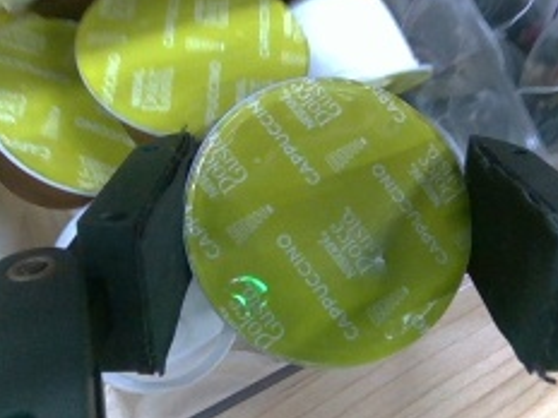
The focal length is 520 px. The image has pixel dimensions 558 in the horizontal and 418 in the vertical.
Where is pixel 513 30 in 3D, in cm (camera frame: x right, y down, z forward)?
(8.2, -6.2, 17.5)

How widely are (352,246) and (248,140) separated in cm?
2.5

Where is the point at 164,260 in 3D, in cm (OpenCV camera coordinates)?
(-1.8, 0.8, 8.2)

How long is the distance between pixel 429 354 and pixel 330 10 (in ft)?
0.402

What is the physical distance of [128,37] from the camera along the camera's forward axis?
0.370 feet

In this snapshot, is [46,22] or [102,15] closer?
[102,15]

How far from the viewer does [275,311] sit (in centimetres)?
8.8

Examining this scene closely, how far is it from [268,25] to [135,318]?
79 mm

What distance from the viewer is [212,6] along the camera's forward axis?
122 millimetres

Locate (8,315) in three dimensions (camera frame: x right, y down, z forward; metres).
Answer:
(-0.032, 0.013, 0.064)

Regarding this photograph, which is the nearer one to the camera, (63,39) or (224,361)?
(63,39)

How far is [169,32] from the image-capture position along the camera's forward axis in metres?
0.116

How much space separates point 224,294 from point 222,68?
5.3 cm

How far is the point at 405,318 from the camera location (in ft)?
0.298

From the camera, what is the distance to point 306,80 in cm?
9.3

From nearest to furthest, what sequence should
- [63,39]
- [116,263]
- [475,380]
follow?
[116,263]
[63,39]
[475,380]

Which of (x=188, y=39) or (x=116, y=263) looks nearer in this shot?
(x=116, y=263)

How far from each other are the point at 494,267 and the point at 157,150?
0.063 meters

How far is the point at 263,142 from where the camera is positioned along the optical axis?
9.0 cm

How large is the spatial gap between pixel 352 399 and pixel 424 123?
11.7 cm

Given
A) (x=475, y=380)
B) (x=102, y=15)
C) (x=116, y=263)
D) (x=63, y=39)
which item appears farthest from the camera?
(x=475, y=380)

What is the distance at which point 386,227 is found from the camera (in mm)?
90

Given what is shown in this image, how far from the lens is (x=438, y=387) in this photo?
18.0 cm
